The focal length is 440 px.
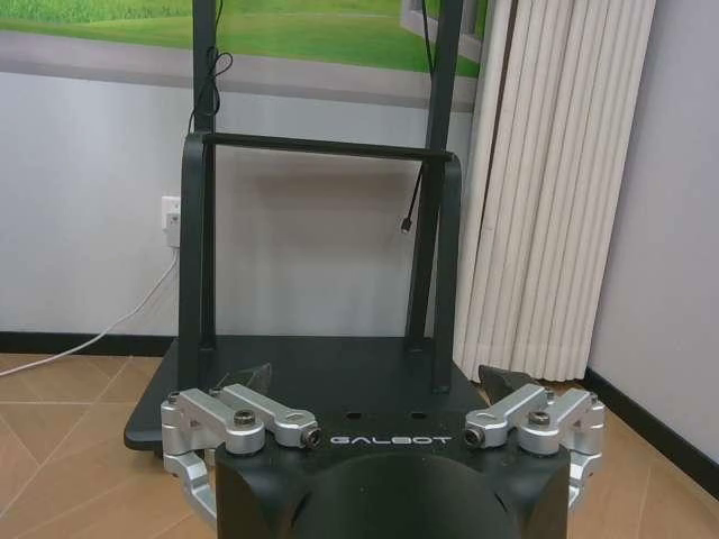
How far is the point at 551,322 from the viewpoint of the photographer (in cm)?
112.5

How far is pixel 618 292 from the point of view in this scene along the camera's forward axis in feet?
3.597

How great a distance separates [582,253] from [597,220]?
8.5cm

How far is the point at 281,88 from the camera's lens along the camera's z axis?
1044 mm

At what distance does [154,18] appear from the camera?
0.973 meters

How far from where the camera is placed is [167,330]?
45.96 inches

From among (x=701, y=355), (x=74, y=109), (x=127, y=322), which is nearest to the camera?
(x=701, y=355)

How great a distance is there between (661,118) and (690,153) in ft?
0.396

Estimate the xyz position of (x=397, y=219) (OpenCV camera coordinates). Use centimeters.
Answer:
(11.0, -14.0, 115.7)

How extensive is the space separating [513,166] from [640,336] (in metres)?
0.499

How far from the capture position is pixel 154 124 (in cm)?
103.2

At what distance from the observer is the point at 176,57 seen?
3.280 feet

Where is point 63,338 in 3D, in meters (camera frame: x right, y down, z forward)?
(-0.755, 0.171, 1.131)

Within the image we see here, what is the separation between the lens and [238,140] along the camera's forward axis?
2.547 ft

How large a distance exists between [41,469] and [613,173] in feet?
4.360

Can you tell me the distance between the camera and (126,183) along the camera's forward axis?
1.060 m

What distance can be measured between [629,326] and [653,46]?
25.65 inches

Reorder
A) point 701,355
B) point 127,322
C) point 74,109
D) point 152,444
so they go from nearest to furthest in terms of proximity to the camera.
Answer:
point 152,444, point 701,355, point 74,109, point 127,322

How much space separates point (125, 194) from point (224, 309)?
0.372m

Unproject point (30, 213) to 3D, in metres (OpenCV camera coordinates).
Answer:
(-0.783, -0.143, 1.053)

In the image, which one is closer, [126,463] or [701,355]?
[126,463]

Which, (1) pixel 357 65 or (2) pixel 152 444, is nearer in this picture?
(2) pixel 152 444

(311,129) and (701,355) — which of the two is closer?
(701,355)
